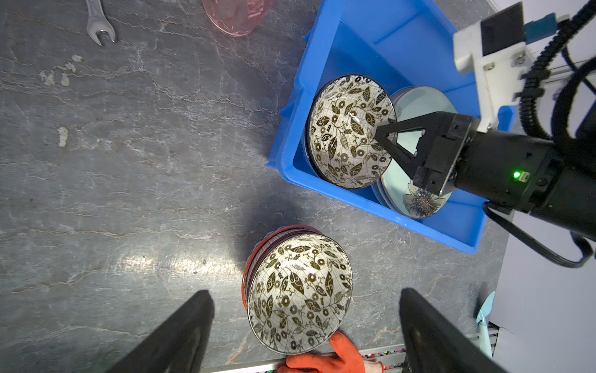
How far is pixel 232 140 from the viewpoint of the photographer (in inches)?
10.19

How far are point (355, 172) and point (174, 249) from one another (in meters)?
0.235

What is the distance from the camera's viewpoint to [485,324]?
564 mm

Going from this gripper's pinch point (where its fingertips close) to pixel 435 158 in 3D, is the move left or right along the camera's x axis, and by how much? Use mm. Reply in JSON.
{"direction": "right", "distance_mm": 121}

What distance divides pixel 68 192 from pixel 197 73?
0.168 meters

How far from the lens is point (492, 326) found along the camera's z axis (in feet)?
2.065

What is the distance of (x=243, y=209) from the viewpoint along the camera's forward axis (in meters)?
0.273

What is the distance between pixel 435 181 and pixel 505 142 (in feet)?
0.187

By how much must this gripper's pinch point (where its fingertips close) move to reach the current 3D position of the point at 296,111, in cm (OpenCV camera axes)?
(-0.4, -11.1, 9.3)

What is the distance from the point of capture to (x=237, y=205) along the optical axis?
0.269 metres

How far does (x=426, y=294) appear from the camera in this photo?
45.9 centimetres

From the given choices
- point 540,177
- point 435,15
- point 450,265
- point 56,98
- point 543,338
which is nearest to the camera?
point 540,177

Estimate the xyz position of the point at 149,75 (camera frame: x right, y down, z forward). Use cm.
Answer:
(-15.9, -10.5, 21.8)

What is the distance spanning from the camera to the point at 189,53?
231 mm

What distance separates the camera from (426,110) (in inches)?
13.61

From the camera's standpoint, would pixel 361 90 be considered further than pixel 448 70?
No

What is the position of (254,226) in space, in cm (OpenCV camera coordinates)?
(-6.3, 5.3, 28.2)

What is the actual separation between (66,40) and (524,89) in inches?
15.44

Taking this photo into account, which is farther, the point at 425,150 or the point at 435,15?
the point at 435,15

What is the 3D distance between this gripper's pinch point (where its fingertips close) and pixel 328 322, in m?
0.179

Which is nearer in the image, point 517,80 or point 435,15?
point 517,80

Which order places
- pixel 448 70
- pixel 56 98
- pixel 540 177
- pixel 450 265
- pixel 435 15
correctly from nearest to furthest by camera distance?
1. pixel 540 177
2. pixel 56 98
3. pixel 435 15
4. pixel 448 70
5. pixel 450 265

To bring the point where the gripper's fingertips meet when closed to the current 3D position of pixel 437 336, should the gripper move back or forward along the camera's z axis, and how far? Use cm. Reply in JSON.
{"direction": "back", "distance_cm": 2.5}

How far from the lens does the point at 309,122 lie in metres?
0.216

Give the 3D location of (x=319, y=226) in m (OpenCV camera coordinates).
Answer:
(0.028, 0.061, 0.325)

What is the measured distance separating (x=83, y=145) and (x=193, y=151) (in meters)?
0.095

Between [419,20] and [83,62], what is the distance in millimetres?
365
